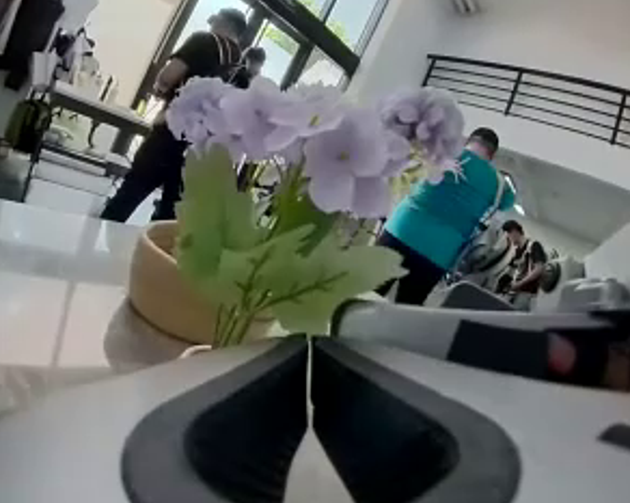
Is the surface at (132, 316) nearer the camera than the surface at (555, 162), or is it the reverse?
the surface at (132, 316)

How far does the camera sit from the surface at (152, 255)?
approximately 0.33 metres

What is the depth value of the surface at (37, 106)?
approximately 1.88 metres

distance the surface at (152, 255) and the surface at (37, 106)
approximately 2.72 metres

